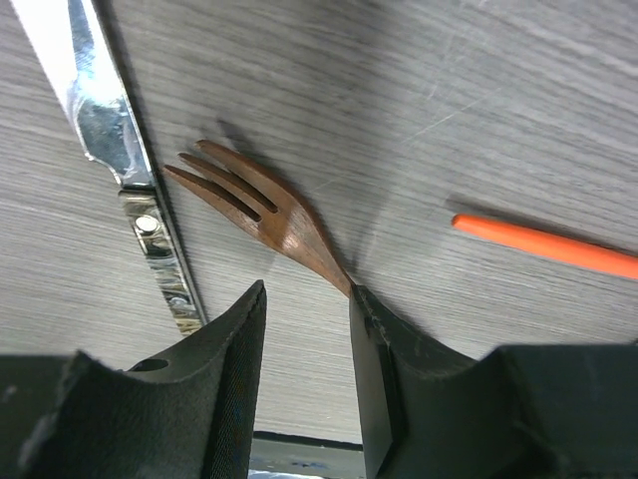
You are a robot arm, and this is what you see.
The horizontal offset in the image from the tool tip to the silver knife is 0.054m left.
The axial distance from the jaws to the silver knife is 0.011m.
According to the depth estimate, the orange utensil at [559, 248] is 0.132m from the camera.
